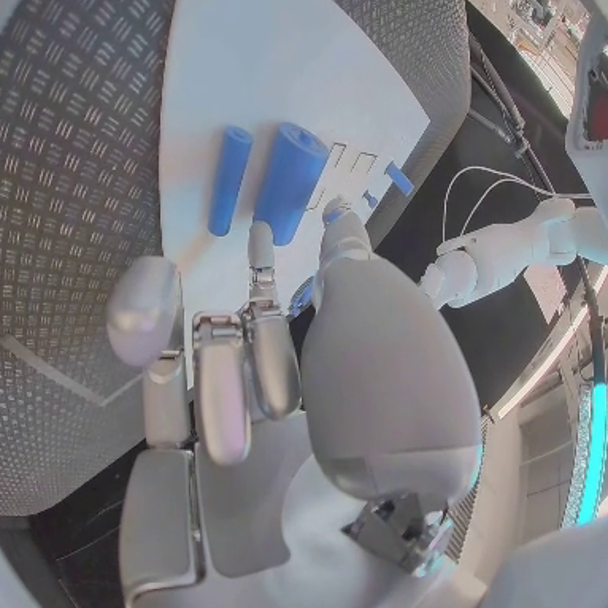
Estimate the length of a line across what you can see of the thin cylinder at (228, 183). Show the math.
Actual span ≈ 5.5 cm
Edge pixels: (218, 236), (239, 128)
Apparent span = √((239 - 218)² + (236 - 128)²) = 110 px
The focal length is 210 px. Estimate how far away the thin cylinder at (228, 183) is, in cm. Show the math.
Distance = focal length · actual span / apparent span = 210 · 5.5 / 110 = 10.5 cm
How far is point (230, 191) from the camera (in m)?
0.114
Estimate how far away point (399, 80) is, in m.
0.163
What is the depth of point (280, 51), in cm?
8.4
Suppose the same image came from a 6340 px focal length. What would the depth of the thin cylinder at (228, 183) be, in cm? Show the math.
Distance = focal length · actual span / apparent span = 6340 · 5.5 / 110 = 317.0 cm
